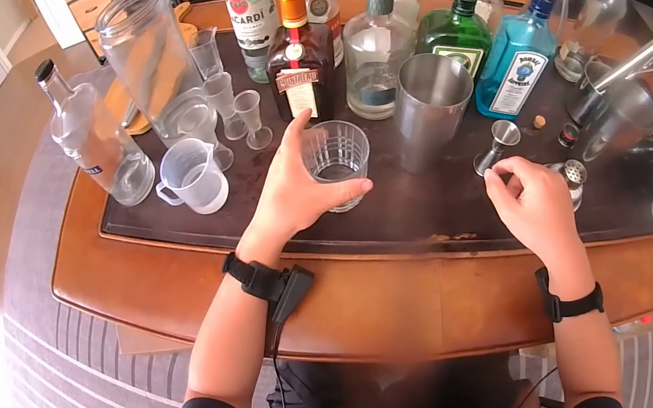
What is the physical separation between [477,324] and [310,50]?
0.399 meters

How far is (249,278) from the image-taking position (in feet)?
1.081

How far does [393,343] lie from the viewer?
362mm

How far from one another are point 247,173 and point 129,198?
0.219 meters

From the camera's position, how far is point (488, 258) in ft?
1.248

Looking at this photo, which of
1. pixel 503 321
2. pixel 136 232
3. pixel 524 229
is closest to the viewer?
pixel 524 229

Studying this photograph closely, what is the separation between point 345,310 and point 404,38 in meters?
0.349

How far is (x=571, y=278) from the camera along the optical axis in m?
0.257

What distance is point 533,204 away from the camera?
0.917 feet

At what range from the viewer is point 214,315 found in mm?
334

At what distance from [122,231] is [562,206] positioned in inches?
23.88

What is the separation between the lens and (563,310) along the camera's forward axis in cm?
26.8

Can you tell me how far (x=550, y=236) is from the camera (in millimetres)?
268

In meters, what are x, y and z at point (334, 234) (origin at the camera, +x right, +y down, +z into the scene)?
(0.011, 0.044, 0.474)

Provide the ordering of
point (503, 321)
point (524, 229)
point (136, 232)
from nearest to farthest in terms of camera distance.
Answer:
point (524, 229) → point (503, 321) → point (136, 232)

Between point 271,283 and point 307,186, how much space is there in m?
0.114

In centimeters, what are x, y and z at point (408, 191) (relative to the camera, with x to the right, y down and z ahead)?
(11.8, -1.7, 46.7)

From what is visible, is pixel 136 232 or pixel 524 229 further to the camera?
pixel 136 232

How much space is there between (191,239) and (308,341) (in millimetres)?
216

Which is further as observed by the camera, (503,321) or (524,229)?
(503,321)

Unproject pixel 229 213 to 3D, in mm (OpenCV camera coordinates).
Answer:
(-141, 15, 463)

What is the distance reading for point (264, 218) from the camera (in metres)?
0.344
